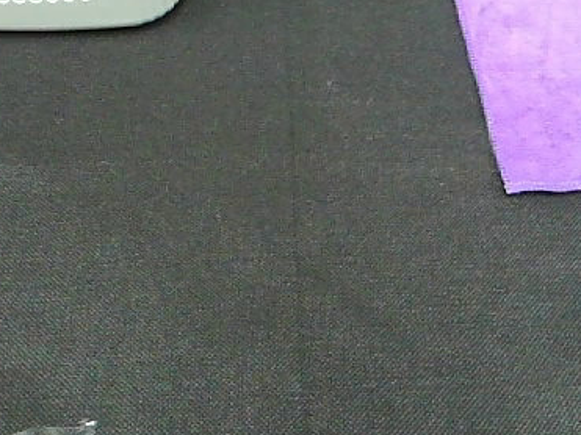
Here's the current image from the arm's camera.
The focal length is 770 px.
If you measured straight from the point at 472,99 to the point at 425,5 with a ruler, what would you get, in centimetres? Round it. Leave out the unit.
8
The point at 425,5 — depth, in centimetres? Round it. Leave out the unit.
45
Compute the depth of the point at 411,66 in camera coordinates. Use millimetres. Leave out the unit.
418
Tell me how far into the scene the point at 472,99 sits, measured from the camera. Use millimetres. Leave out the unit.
404
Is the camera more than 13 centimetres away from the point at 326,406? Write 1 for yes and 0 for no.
1
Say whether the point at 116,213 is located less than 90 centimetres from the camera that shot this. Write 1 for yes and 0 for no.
1
